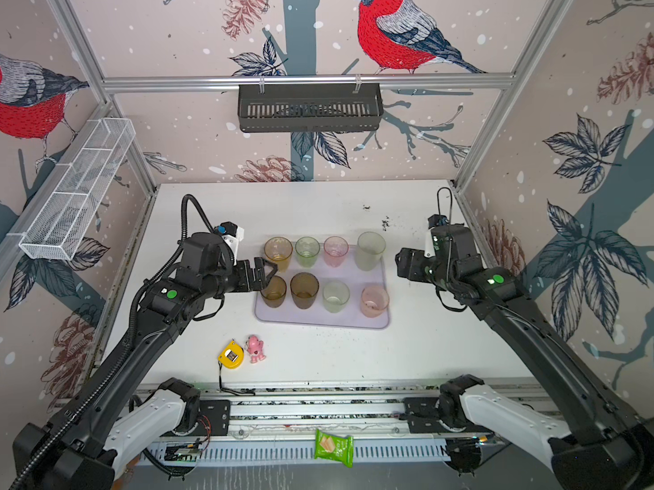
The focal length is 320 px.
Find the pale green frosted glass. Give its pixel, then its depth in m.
(370, 245), 0.931 m
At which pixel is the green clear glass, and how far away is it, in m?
(307, 249), 1.002 m
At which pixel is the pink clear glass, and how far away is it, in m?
(336, 249), 1.019 m
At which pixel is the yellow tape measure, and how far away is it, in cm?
(231, 355), 81.6 cm
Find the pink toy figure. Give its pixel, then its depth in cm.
(254, 345), 83.0 cm
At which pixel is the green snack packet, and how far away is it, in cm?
(326, 443), 69.6 cm
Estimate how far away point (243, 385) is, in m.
0.816
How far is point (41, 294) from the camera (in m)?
0.738
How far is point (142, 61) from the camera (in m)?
0.911
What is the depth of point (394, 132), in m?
1.109
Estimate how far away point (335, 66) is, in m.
0.943
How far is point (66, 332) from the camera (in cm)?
81.6
